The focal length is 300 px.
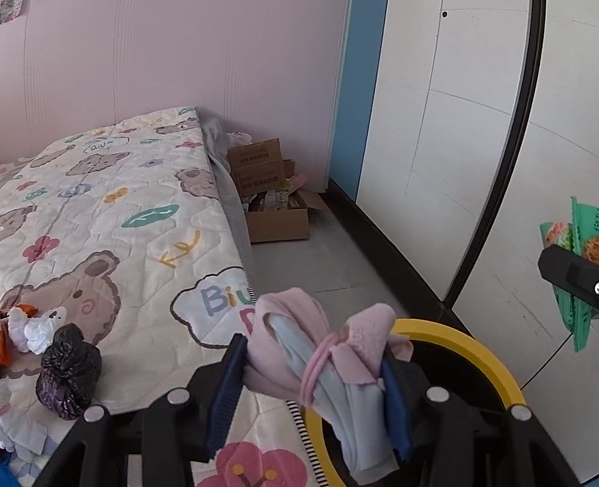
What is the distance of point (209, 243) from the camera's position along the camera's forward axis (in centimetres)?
41.3

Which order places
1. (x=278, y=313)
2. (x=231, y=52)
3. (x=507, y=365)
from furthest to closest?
(x=231, y=52) > (x=507, y=365) > (x=278, y=313)

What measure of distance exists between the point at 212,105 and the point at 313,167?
0.703 m

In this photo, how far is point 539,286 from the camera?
53.8cm

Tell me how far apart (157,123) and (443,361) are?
1.407m

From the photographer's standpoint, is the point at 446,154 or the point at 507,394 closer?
the point at 507,394

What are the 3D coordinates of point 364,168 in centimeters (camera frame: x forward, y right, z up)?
(134.5, 30.4, 35.5)

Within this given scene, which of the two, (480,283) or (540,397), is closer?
(540,397)

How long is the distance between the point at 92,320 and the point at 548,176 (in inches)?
34.58

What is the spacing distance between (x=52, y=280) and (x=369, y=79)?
4.474 feet

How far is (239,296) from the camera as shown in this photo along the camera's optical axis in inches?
13.10

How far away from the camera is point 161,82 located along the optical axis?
4.048 feet

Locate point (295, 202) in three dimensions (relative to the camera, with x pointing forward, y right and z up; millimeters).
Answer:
(1650, -22, 232)

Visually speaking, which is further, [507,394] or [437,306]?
[437,306]

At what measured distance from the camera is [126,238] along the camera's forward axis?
410mm

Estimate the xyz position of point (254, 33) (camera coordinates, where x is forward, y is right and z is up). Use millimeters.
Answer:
(1217, -234, 1072)

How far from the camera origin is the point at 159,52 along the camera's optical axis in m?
1.135

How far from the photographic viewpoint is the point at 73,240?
0.406 meters

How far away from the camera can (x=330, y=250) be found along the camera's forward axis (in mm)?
1457

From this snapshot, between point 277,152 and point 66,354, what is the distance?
1328 millimetres

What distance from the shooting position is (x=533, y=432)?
0.045m

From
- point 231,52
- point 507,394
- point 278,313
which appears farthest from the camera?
point 231,52

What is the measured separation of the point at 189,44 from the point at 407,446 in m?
1.633
